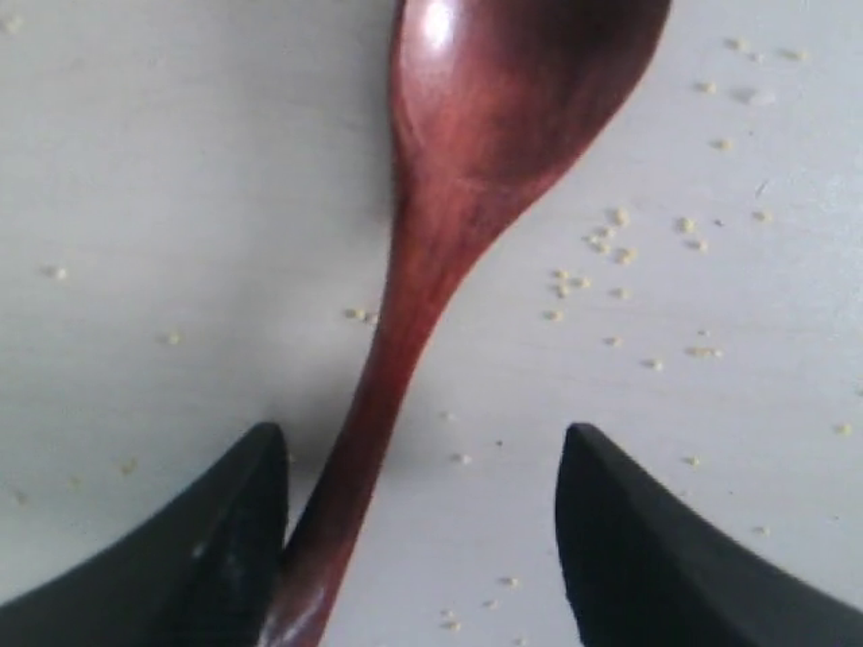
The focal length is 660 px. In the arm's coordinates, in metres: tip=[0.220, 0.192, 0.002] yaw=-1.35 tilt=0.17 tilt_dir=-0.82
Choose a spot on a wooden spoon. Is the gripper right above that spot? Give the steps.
Wooden spoon: pixel (465, 147)
Where the gripper would land: (415, 439)
Gap right in the image ~ 0.005 m
Gap up in the image ~ 0.057 m
Image right, in the arm's axes = (cos(yaw), sin(yaw)) = (cos(-1.35), sin(-1.35)) = (0.219, -0.976)
Image up, in the arm's axes = (-sin(yaw), cos(yaw)) = (0.976, 0.219)
Move = gap right * image right + gap up * image up = 0.005 * (0.219, -0.976) + 0.057 * (0.976, 0.219) = (0.057, 0.008) m
Target = tip + move = (0.220, 0.192) + (0.057, 0.008) = (0.277, 0.200) m
Distance to move = sqrt(0.057**2 + 0.008**2) = 0.058 m
Lined up (within 0.02 m)? 0.058 >= 0.02, so no
